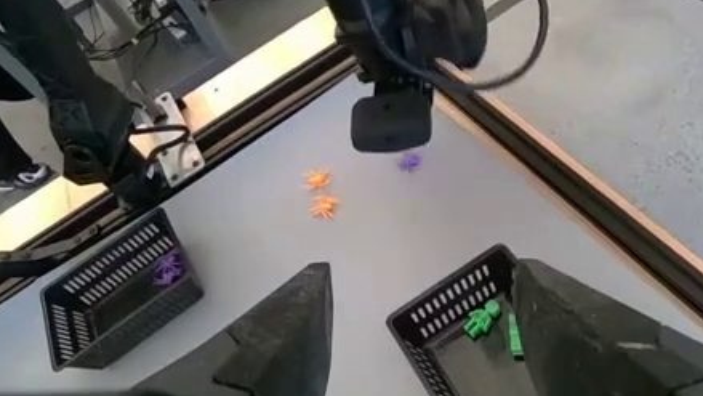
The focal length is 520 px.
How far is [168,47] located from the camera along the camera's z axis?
2253 millimetres

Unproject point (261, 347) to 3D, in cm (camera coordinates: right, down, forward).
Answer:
(-1.2, 2.0, 6.9)

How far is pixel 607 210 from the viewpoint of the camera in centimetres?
45.2

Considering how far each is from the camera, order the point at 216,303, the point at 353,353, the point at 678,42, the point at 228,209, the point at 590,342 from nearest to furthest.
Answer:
the point at 590,342 < the point at 353,353 < the point at 216,303 < the point at 228,209 < the point at 678,42

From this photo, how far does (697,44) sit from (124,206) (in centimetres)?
180.1

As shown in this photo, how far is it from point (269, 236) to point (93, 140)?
0.21 metres

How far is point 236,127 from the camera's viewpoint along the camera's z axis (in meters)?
0.69

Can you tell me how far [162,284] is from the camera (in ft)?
1.85

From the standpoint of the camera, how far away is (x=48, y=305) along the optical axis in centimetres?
54.1

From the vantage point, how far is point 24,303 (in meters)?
0.61

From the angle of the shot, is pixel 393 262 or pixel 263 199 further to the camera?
pixel 263 199

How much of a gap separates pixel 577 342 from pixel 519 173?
0.45 m

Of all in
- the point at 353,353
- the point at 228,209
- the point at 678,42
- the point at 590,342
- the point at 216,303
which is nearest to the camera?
the point at 590,342

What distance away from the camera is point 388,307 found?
47.2cm

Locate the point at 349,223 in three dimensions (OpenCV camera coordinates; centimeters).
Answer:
(-0.2, 2.7, 54.1)

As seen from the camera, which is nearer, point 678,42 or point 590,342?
point 590,342

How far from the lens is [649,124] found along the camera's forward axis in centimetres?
152.7

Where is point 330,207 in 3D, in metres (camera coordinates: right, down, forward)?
(-0.022, 0.010, 0.561)

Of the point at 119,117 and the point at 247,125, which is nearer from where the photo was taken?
the point at 119,117

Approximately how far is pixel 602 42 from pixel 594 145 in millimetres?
467

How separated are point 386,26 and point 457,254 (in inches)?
8.37

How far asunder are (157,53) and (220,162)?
5.964 feet

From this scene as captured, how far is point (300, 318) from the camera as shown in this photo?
7.8cm
